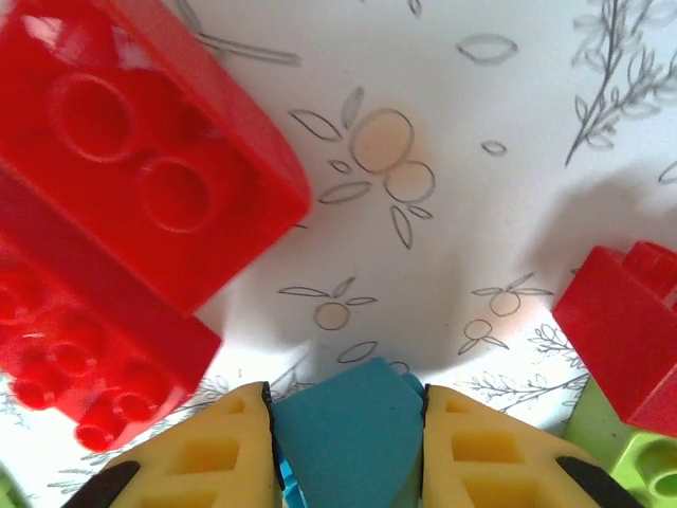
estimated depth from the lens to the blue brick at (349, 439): 8 cm.
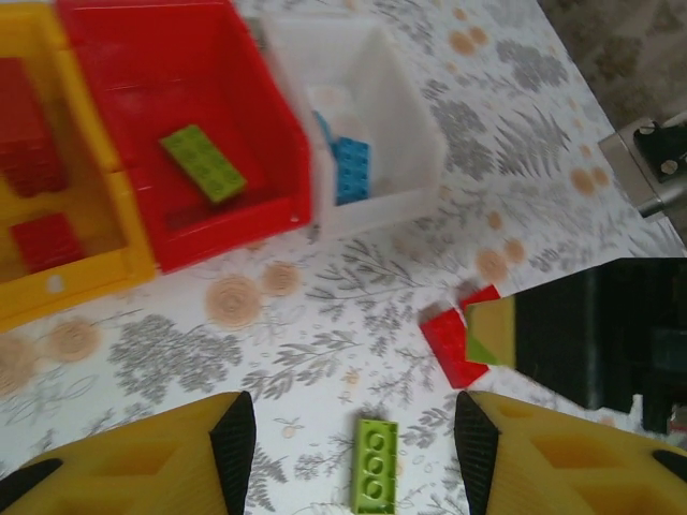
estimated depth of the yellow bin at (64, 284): 25 cm.
